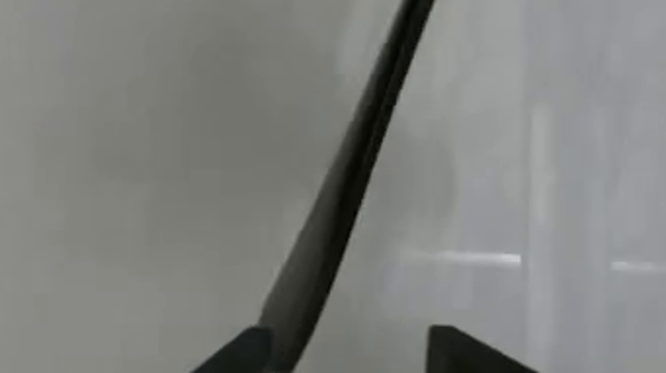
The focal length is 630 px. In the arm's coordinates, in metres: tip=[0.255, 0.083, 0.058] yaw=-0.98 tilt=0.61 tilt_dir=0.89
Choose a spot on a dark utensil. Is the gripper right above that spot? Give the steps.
Dark utensil: at (366, 122)
Spot straight below the gripper: (378, 361)
Offset right in the picture ~ -0.001 m
Offset up in the picture ~ 0.069 m
Picture right, in the arm's axes = (cos(yaw), sin(yaw)) = (cos(-0.98), sin(-0.98)) = (0.557, -0.830)
Picture up, in the arm's axes = (-sin(yaw), cos(yaw)) = (0.830, 0.557)
Move = offset right * picture right + offset up * picture up = -0.001 * (0.557, -0.830) + 0.069 * (0.830, 0.557) = (0.057, 0.039) m
Goal = tip + move = (0.255, 0.083) + (0.057, 0.039) = (0.312, 0.122) m
Length of the move = sqrt(0.057**2 + 0.039**2) = 0.069 m
Lined up (within 0.02 m)? 0.069 >= 0.02, so no
